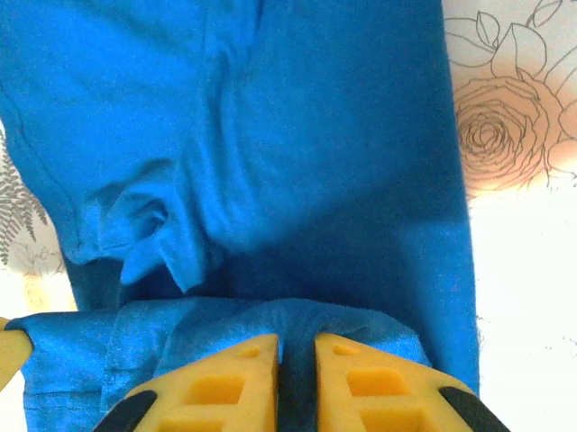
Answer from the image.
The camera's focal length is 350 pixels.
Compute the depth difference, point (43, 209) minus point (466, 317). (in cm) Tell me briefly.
That's about 9.4 cm.
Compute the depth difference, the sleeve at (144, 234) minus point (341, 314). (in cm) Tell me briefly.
That's about 6.8 cm.
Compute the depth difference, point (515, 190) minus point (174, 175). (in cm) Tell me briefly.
That's about -3.7 cm.
